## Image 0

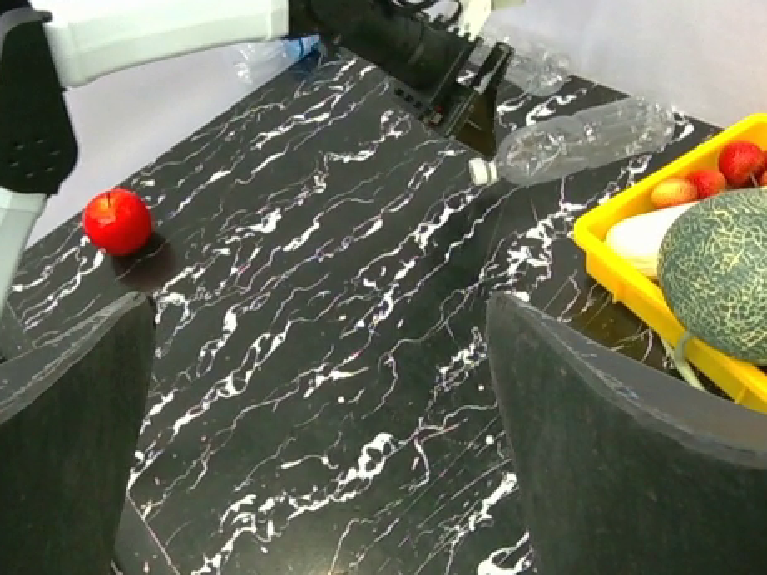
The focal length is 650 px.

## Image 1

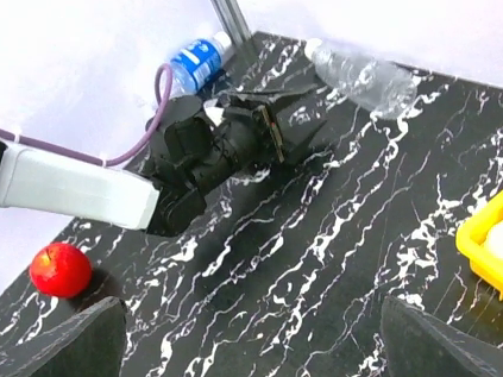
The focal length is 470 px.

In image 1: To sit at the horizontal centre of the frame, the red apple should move right.
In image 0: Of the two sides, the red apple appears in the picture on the right.
